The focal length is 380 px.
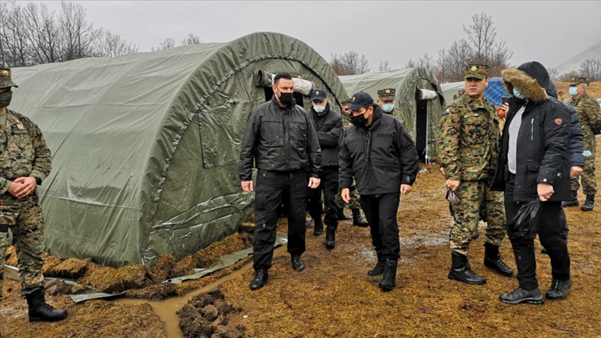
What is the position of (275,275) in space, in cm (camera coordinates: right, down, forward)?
(-28, 118, 419)

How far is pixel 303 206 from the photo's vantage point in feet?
13.5

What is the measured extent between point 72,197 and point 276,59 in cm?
360

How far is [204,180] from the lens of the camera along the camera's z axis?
502 cm

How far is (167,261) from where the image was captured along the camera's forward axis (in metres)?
4.35

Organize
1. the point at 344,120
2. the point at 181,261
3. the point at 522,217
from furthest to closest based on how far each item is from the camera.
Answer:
the point at 344,120 > the point at 181,261 > the point at 522,217

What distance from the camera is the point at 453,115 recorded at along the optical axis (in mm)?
3662

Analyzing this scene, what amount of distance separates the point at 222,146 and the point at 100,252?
1.99 metres

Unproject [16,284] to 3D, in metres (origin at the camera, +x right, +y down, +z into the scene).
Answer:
(-3.18, 1.29, 4.25)

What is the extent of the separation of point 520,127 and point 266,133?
7.63 ft

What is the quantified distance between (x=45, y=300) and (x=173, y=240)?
4.46 ft

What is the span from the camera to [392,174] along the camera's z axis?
3645 mm

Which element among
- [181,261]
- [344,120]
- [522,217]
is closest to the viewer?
[522,217]

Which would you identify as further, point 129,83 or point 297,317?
point 129,83

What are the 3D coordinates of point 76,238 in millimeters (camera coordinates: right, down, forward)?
(-2685, 828, 4547)

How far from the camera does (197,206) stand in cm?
490

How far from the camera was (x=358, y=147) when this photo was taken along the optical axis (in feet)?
12.6

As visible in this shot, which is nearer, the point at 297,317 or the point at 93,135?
the point at 297,317

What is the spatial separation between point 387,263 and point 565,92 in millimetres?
34111

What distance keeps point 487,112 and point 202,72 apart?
338cm

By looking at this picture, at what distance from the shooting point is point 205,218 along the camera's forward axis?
4973mm

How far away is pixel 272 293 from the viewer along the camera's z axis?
377 cm

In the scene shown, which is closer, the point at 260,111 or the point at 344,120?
the point at 260,111
